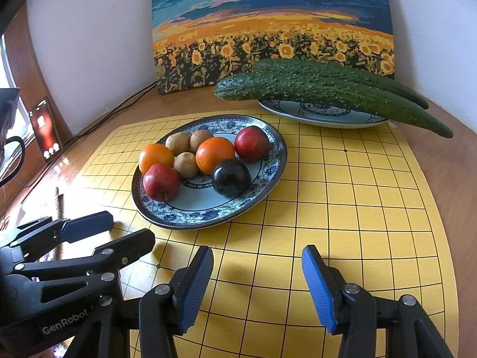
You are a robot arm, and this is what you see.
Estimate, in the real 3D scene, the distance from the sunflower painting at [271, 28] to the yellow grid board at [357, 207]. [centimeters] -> roughly 34.4cm
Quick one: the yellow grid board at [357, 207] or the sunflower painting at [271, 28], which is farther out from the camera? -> the sunflower painting
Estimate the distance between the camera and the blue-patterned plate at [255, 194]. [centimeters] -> roughly 15.2cm
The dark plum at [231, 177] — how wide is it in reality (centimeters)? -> roughly 2.9cm
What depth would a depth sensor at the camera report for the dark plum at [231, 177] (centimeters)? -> roughly 14.5cm
